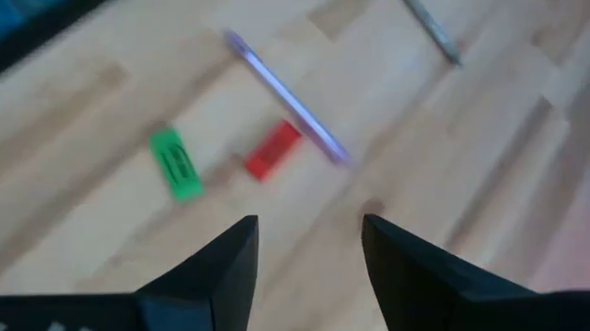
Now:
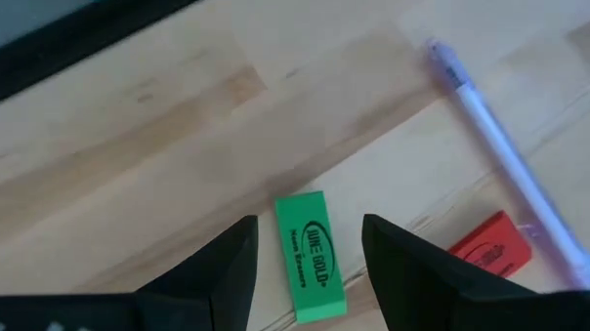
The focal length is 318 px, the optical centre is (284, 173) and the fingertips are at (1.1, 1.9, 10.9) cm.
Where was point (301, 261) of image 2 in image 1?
[171, 169]
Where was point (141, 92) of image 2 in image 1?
[46, 89]
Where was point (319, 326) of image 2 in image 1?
[189, 204]
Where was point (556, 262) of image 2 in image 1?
[320, 144]
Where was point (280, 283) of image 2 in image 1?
[162, 185]
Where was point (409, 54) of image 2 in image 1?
[216, 39]
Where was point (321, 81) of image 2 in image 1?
[165, 63]
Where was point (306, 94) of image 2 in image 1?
[156, 72]
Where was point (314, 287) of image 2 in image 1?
[182, 182]
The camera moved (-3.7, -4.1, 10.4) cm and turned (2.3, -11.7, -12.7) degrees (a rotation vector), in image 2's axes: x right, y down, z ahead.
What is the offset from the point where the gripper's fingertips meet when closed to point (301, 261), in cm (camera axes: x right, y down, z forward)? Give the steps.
In image 1: (171, 169)
Lens distortion: small
Corrected for the turn = (171, 169) rotated by (-2.3, 11.7, 12.7) degrees = (242, 165)
Disparity in y = 165 - 261 = -96 px
Pixels from centre = 165 - 173 = -8 px
Depth = (focal length × move down - pixels from centre × move ahead) / disparity = (318 × (-4.1) - (-8) × 10.4) / (-96) = (-1303.8 - (-83.2)) / (-96) = -1220.6 / (-96) = 12.7 cm
Right of the camera = (x - centre x) × depth / focal length = (301 - 284) × 12.7 / 318 = 0.7 cm
Down from the camera = (y - centre y) × depth / focal length = (261 - 173) × 12.7 / 318 = 3.5 cm
From the fingertips = (right, down, depth) - fingertips = (0.7, 3.5, 12.7) - (1.1, 1.9, 10.9) = (-0.4, 1.6, 1.8) cm
Between the fingers? no
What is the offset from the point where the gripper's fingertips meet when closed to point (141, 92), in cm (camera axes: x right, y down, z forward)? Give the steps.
In image 1: (46, 89)
Lens distortion: small
Corrected for the turn = (46, 89) rotated by (-2.3, 11.7, 12.7) degrees = (156, 73)
Disparity in y = 73 - 92 = -19 px
Pixels from centre = 73 - 173 = -100 px
Depth = (focal length × move down - pixels from centre × move ahead) / disparity = (318 × (-4.1) - (-100) × 10.4) / (-19) = (-1303.8 - (-1040)) / (-19) = -263.8 / (-19) = 13.9 cm
Right of the camera ≈ -6.4 cm
Down from the camera ≈ -3.7 cm
From the fingertips = (right, down, depth) - fingertips = (-6.4, -3.7, 13.9) - (1.1, 1.9, 10.9) = (-7.5, -5.6, 3.0) cm
Between the fingers? no
